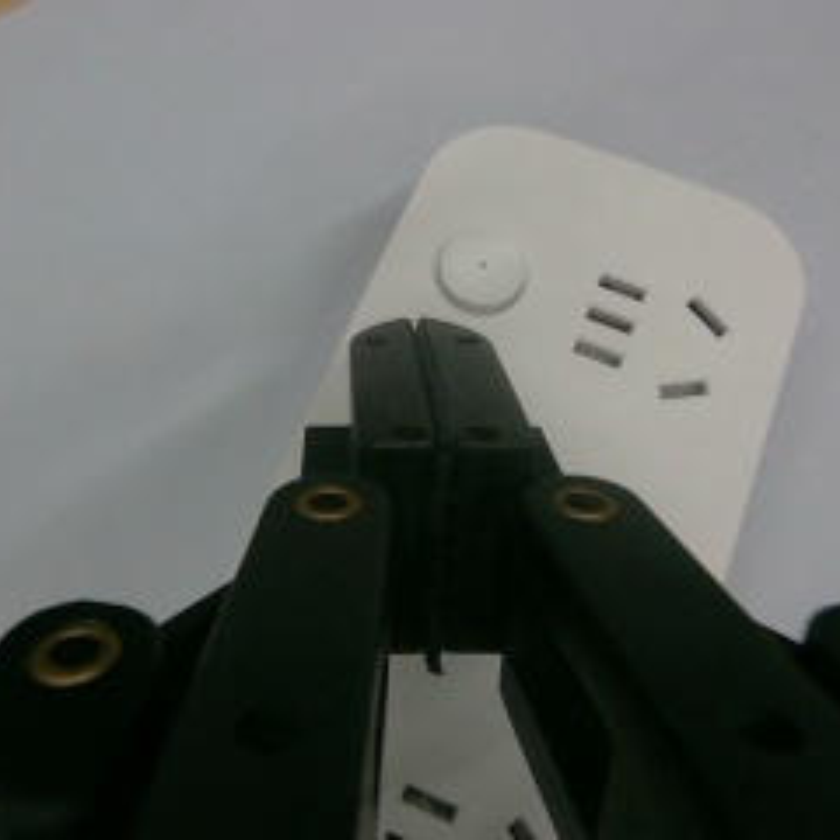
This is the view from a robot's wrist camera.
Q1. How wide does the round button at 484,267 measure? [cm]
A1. ~1.4 centimetres

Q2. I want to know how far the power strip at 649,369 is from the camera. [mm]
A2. ~122 millimetres

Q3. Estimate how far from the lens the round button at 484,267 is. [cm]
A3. ~12.7 centimetres

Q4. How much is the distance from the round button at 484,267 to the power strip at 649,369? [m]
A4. ~0.031 metres

